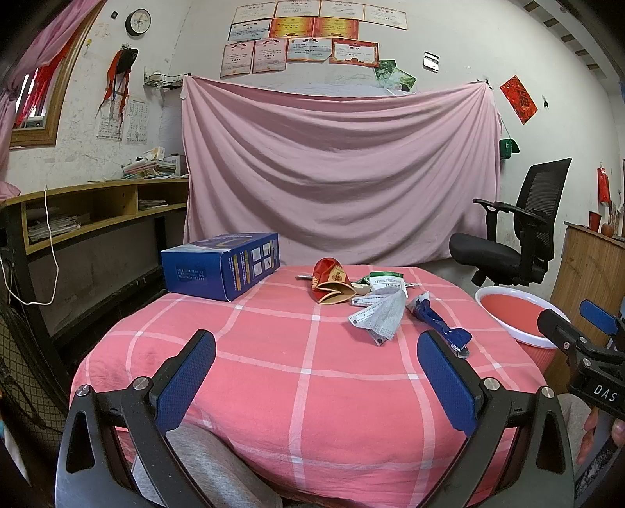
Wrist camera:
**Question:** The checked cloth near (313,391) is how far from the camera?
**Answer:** 7.1 inches

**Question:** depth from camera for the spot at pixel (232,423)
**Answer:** 6.0 inches

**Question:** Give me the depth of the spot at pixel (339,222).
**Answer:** 46.8 inches

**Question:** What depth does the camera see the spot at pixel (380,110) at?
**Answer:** 40.3 inches

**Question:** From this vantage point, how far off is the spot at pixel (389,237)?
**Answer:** 47.1 inches

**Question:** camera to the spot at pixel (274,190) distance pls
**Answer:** 45.1 inches

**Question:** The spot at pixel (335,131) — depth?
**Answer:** 41.8 inches

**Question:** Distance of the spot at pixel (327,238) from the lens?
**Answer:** 47.4 inches

